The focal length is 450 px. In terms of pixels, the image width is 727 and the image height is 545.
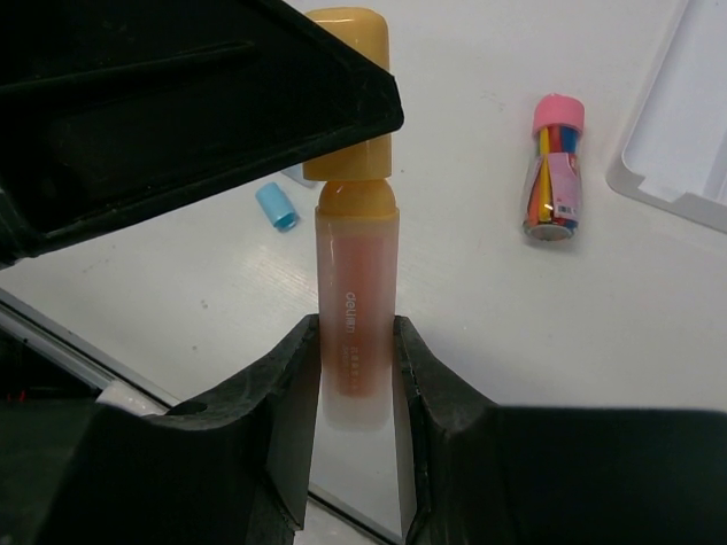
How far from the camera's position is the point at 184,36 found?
0.082 meters

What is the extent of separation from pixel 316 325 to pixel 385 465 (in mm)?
266

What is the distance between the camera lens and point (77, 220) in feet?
0.243

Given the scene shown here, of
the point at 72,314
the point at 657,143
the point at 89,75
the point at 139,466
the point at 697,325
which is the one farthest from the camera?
the point at 72,314

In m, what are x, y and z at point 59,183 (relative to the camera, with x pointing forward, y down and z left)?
(0.074, -0.015, 0.050)

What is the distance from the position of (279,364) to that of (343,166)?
0.051 m

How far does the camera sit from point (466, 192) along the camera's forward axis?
0.411 metres

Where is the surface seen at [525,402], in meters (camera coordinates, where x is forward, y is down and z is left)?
(0.358, 0.104, -0.130)

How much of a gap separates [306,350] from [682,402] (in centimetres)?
35.7

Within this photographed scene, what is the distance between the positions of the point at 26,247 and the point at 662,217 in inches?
17.33

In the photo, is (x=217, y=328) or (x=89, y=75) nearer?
(x=89, y=75)

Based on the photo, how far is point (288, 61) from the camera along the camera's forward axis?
9.2 centimetres

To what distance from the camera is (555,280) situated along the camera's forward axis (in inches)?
14.93

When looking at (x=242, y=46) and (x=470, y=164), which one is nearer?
(x=242, y=46)

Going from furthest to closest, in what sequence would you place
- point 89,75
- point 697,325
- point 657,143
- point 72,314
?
point 72,314
point 657,143
point 697,325
point 89,75

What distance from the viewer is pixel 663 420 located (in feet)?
0.110

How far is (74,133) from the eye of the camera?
0.248ft

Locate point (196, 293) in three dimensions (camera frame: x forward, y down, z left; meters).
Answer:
(0.423, 0.019, 0.155)

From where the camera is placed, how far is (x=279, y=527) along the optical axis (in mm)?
84

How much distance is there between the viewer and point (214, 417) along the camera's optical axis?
70 mm

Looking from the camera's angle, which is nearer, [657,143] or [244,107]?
[244,107]

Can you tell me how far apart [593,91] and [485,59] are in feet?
0.354

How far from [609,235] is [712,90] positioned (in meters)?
0.173
